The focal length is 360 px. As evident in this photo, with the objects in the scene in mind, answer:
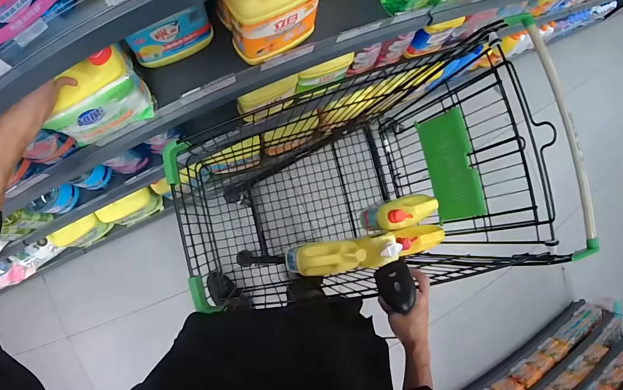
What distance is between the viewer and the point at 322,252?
793 mm

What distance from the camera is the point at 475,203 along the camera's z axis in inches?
31.86

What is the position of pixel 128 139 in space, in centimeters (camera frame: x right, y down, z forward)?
(-34.0, -10.7, 59.9)

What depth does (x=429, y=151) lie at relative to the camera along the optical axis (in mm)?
883

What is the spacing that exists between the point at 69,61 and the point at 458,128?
80.1cm

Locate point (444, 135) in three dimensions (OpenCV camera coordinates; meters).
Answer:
(0.335, -0.143, 0.837)

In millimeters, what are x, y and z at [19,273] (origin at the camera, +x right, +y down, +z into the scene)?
(-1157, 329, 1049)

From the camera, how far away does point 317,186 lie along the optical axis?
1.026 metres

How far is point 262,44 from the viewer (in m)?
0.539

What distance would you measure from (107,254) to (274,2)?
1219 mm

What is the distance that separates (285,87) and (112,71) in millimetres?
465

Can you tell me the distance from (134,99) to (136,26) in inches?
8.19

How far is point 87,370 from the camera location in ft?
4.073

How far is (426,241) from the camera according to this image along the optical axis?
859 mm

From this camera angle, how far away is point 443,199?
2.891ft

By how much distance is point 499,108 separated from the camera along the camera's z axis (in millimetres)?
696
